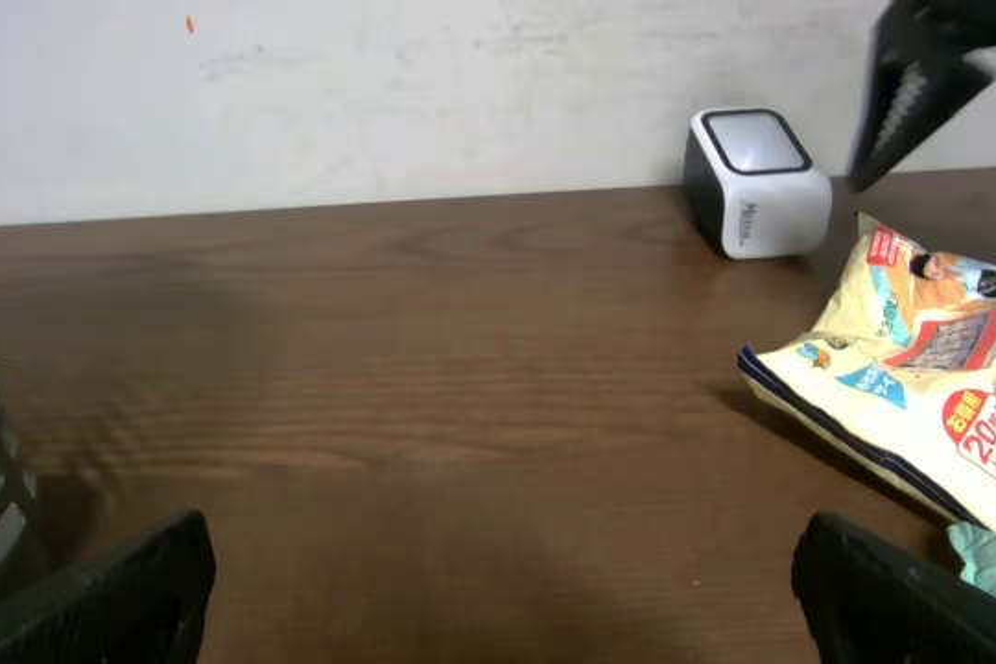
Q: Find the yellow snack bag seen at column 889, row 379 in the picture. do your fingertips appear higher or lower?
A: The fingertips are lower in the picture.
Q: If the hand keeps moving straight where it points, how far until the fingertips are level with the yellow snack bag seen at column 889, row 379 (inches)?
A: Close to 7.7 in.
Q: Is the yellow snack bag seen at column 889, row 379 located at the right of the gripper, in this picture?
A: Yes
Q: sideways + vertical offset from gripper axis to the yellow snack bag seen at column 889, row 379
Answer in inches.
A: The gripper should go 8.0 in right and 3.3 in down.
